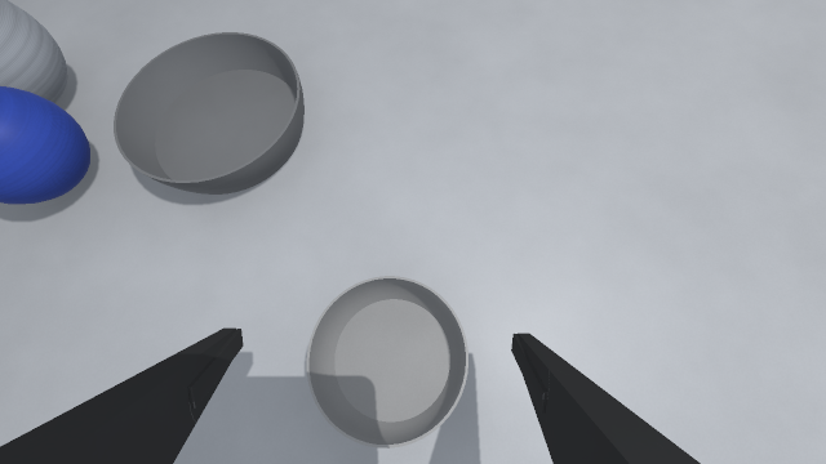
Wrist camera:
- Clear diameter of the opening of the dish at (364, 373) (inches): 2.4
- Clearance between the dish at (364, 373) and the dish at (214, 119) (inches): 3.1
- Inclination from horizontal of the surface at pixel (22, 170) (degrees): 76
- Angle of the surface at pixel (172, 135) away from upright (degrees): 90
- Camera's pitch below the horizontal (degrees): 69
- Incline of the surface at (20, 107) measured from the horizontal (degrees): 50
